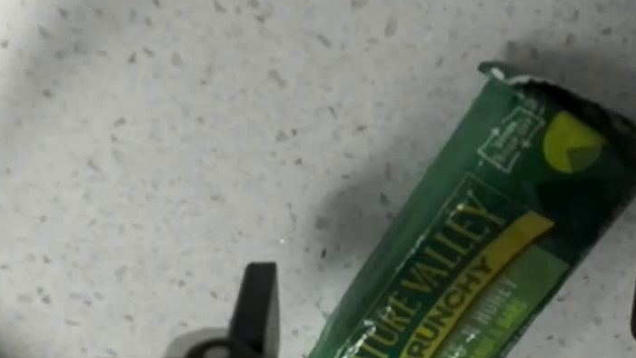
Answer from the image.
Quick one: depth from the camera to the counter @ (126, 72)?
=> I'd estimate 16.1 cm.
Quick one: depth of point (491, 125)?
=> I'd estimate 14.5 cm.
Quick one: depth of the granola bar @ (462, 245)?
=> I'd estimate 15.1 cm.
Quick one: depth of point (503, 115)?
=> I'd estimate 14.4 cm.
